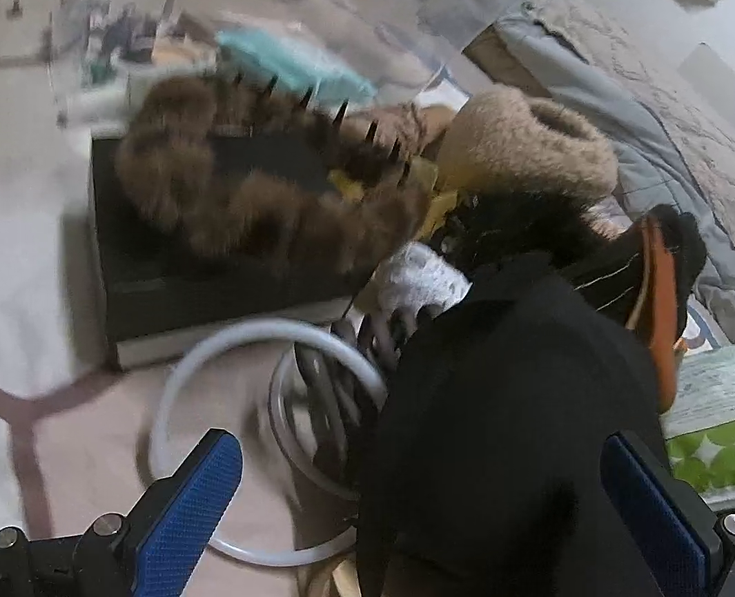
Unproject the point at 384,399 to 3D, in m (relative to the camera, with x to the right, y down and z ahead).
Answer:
(0.005, 0.032, 0.133)

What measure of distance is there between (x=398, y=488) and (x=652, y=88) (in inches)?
32.26

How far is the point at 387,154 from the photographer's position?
0.720 ft

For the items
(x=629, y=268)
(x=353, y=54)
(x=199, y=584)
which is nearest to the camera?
(x=199, y=584)

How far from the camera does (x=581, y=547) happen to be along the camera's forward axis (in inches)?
3.57

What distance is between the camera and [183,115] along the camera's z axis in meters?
0.140

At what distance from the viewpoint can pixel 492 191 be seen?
27.1 centimetres

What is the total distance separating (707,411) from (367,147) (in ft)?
0.793

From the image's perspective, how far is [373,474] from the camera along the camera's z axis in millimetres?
116

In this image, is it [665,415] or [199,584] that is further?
[665,415]

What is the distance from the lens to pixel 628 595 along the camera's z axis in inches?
3.20

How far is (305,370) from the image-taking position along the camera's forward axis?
142 mm

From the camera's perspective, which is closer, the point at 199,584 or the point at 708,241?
the point at 199,584

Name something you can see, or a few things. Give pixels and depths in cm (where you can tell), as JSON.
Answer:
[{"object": "furry brown band", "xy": [255, 181]}, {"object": "black cloth", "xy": [516, 429], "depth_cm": 10.9}]

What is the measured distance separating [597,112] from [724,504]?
667 mm

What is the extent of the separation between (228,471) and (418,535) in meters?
0.054

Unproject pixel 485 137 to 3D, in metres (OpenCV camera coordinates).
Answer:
(0.079, -0.112, 0.273)

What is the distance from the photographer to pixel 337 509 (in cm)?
14.7
